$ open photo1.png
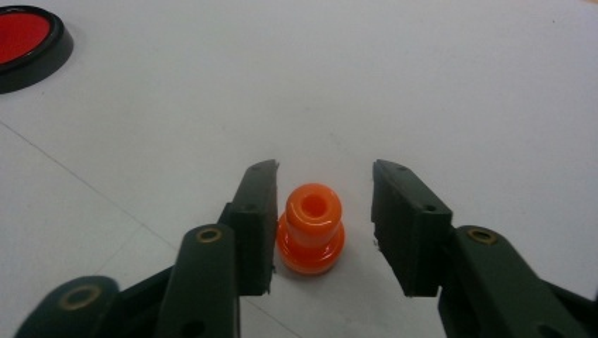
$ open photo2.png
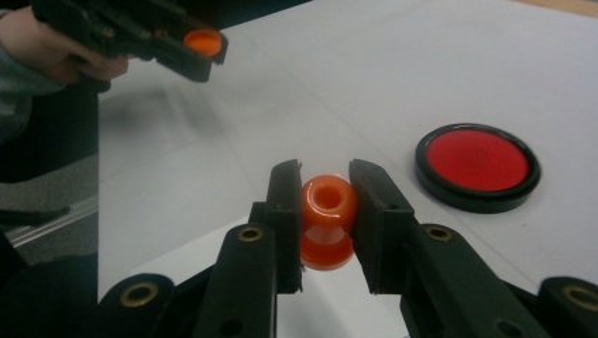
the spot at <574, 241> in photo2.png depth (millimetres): 156
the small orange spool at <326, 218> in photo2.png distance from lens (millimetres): 84
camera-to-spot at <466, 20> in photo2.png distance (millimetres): 358
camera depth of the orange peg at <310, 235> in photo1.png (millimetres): 97
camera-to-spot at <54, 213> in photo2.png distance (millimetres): 1147
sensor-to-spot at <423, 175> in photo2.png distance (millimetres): 188
